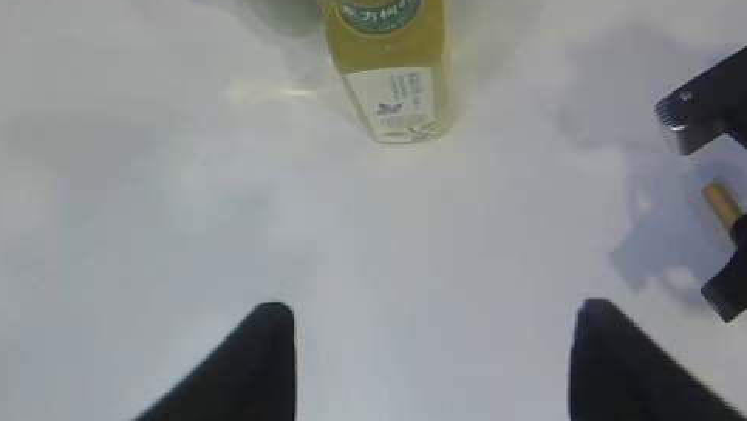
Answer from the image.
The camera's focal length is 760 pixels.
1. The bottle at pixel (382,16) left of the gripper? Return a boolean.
True
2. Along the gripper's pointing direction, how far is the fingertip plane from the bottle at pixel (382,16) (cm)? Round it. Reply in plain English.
The forward distance from the fingertips along the gripper's pointing direction to the bottle at pixel (382,16) is 24 centimeters.
